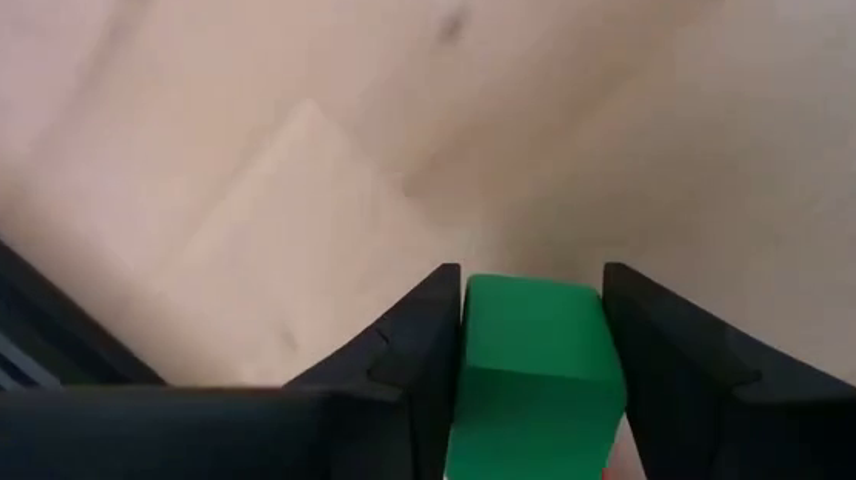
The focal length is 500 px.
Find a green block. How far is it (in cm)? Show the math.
Pixel: (542, 388)
Edges: (460, 375), (625, 394)
Apparent size = sqrt((625 - 460)**2 + (394 - 375)**2) = 166 px
True size ~ 2.7 cm
Depth = focal length * true size / apparent size = 500 * 2.7 / 166 = 8.1 cm
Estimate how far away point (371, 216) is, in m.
0.126
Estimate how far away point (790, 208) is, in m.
0.107
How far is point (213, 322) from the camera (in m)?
0.148
